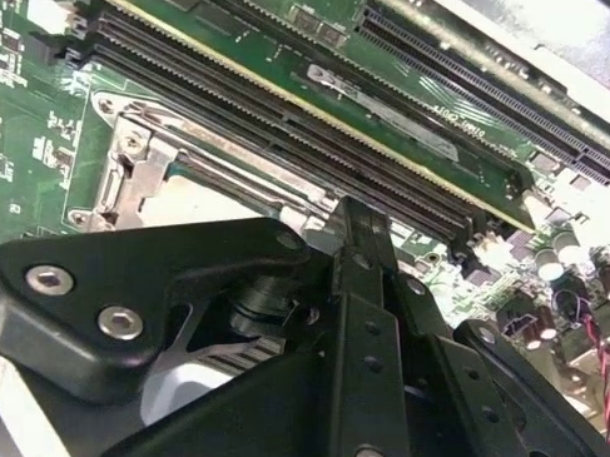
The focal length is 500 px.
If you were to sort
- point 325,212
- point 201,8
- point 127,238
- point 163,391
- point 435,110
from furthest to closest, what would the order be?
point 163,391 > point 325,212 > point 435,110 > point 201,8 > point 127,238

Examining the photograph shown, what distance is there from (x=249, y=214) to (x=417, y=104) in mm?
70

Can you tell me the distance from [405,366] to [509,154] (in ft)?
0.284

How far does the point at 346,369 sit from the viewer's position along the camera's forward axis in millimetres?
79

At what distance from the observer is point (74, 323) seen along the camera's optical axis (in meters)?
0.069

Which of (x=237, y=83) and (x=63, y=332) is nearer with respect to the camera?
(x=63, y=332)

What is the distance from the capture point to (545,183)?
16.1 centimetres

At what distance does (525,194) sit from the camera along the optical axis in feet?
0.479

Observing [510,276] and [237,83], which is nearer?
[237,83]

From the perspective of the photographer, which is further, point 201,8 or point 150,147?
point 150,147

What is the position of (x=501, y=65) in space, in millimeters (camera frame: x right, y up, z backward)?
(29, 24, -72)

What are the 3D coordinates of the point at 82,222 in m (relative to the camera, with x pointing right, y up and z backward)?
(-0.091, 0.002, -0.206)

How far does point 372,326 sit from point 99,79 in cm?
12.6

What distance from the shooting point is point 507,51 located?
73 millimetres

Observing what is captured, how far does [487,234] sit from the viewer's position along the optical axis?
0.161 metres

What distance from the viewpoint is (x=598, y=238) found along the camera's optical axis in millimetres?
170

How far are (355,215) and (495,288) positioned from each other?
0.255ft

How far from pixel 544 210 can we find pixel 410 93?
2.14 inches

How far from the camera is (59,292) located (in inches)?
2.87

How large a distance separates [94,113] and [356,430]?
5.83 inches

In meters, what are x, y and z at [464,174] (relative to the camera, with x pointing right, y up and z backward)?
(0.044, 0.015, -0.137)

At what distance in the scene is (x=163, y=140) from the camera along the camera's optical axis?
0.169m

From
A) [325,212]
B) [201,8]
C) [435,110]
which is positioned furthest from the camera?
[325,212]
